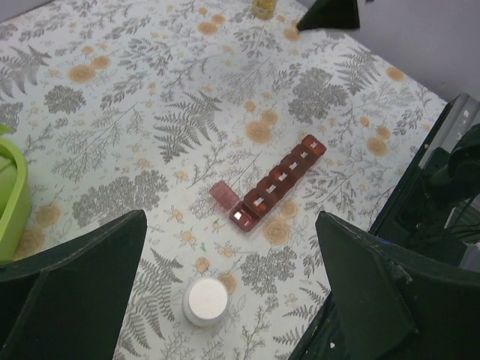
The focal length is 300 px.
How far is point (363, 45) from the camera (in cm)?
69.0
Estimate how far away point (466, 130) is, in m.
0.591
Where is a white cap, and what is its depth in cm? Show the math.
Position in the image: (205, 296)
Endpoints: (205, 277), (205, 326)
Span in pixels = 326 - 277 = 49 px
Actual span ~ 4.7 cm
Depth = focal length * actual span / span in pixels = 300 * 4.7 / 49 = 28.8 cm
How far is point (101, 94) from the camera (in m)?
0.479
